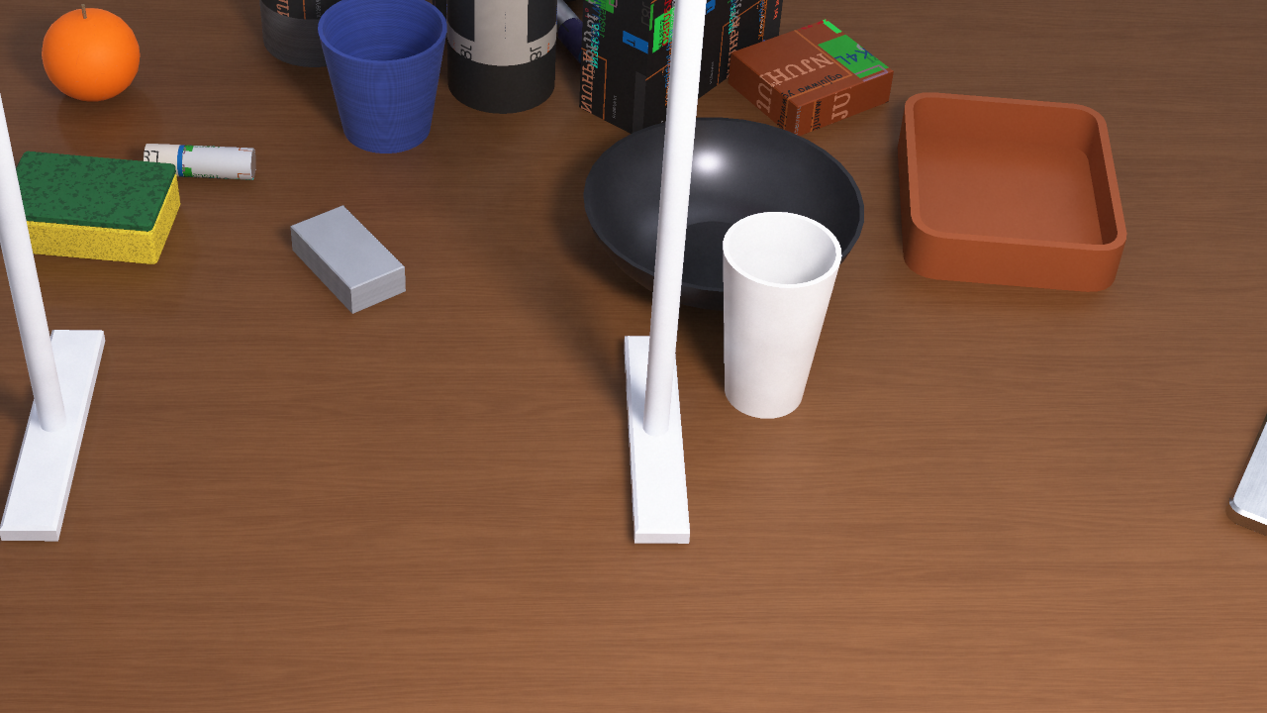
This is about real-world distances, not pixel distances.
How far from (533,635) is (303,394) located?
22.4 cm

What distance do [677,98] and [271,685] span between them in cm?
35.9

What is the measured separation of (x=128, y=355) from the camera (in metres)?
1.166

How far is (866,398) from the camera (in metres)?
1.171

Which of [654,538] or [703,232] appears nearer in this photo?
[654,538]

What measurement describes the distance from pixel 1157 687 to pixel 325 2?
72.5 cm

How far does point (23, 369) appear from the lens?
3.781ft

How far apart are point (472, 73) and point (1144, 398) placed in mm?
500

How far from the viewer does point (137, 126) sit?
1.332 meters

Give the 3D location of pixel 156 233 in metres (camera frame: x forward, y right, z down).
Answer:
(1.219, -0.296, -0.077)

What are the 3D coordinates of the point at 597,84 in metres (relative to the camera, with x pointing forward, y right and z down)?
(1.348, -0.025, -0.187)

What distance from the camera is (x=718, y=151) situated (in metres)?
1.293

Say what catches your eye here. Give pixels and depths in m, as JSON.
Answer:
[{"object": "tray", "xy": [1009, 192], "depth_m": 1.321}, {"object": "bowl", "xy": [719, 197], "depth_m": 1.291}]

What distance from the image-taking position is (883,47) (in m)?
1.449

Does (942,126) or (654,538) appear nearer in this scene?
(654,538)

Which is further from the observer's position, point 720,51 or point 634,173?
point 720,51

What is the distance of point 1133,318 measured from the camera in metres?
1.237

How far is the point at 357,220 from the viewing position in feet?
4.057
